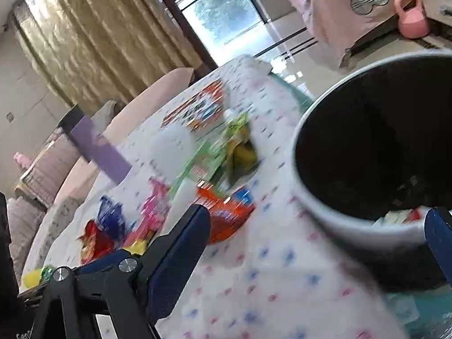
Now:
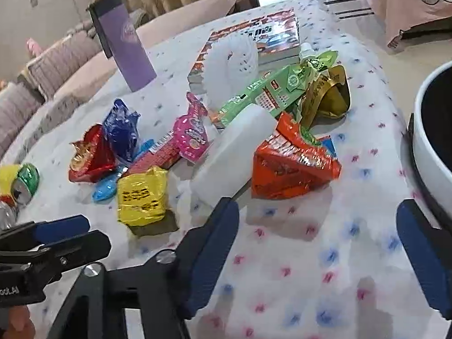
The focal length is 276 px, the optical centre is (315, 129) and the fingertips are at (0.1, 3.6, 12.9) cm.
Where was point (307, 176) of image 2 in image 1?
[224, 223]
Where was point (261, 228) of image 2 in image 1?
[210, 265]
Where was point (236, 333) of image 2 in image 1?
out of view
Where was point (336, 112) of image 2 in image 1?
[248, 164]
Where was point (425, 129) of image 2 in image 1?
[297, 167]
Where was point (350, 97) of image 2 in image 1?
[257, 148]
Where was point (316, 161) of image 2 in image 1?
[225, 211]
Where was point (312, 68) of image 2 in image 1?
[228, 134]
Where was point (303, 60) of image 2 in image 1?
[228, 125]
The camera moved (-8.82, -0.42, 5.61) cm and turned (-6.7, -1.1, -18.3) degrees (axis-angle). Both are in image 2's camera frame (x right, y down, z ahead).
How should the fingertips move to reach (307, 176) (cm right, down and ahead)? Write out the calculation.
Same point in image 1: (224, 223)
Lens distortion: too large to triangulate
Estimated depth: about 18.5 cm
Right of the camera = (x - centre x) * depth / focal length = (307 - 315) * 18.5 / 276 = -0.5 cm
Down from the camera = (y - centre y) * depth / focal length = (176 - 129) * 18.5 / 276 = 3.2 cm
Offset = (right, down, depth) - fingertips = (-0.5, 3.2, 18.5) - (0.1, 3.6, 12.9) = (-0.6, -0.4, 5.6) cm
Between the fingers? no
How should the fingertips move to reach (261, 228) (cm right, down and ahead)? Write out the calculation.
Same point in image 1: (210, 265)
Lens distortion: too large to triangulate
Estimated depth: about 18.1 cm
Right of the camera: about -3.8 cm
Down from the camera: about 6.9 cm
Offset = (right, down, depth) - fingertips = (-3.8, 6.9, 18.1) - (0.1, 3.6, 12.9) = (-3.9, 3.3, 5.2) cm
Between the fingers? no
